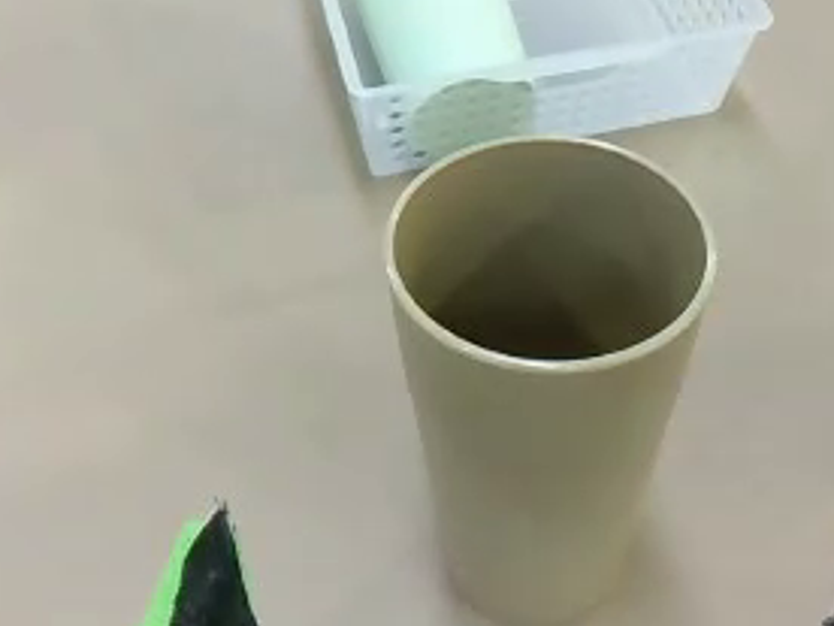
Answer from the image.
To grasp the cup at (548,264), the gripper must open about 72 millimetres.
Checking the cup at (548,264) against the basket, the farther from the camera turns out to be the basket.
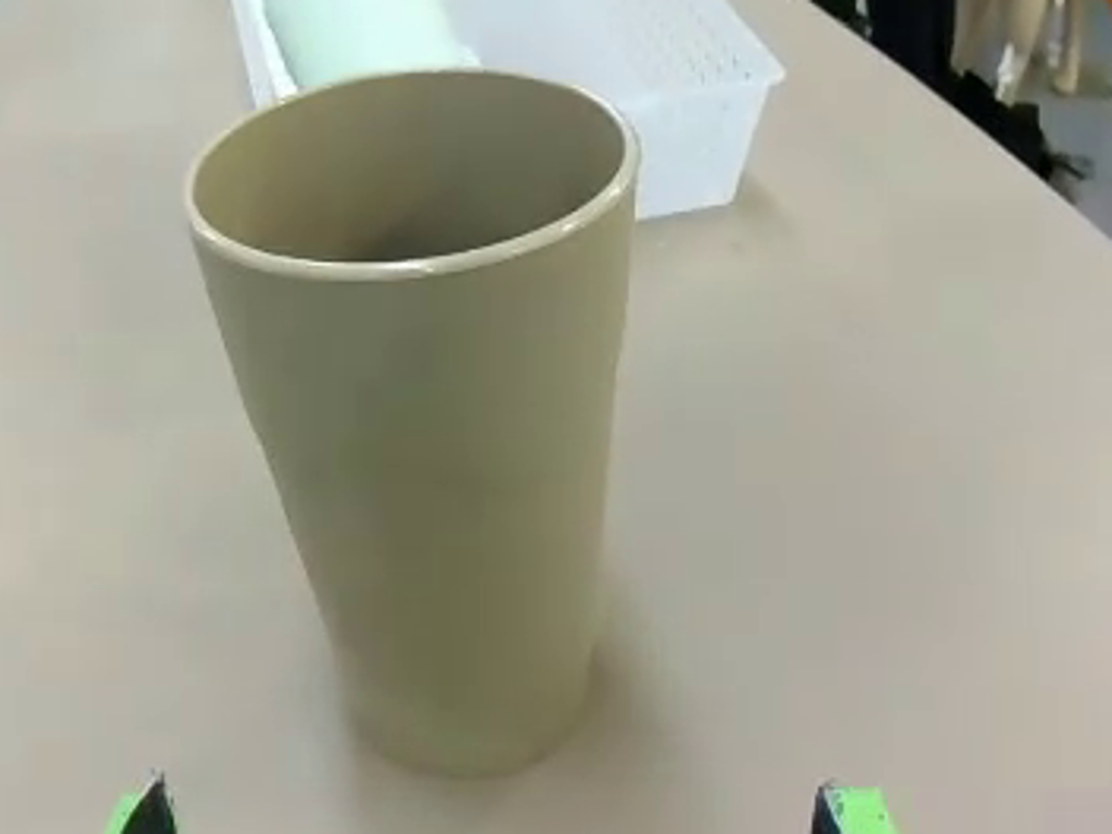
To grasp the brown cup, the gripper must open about 73 millimetres.
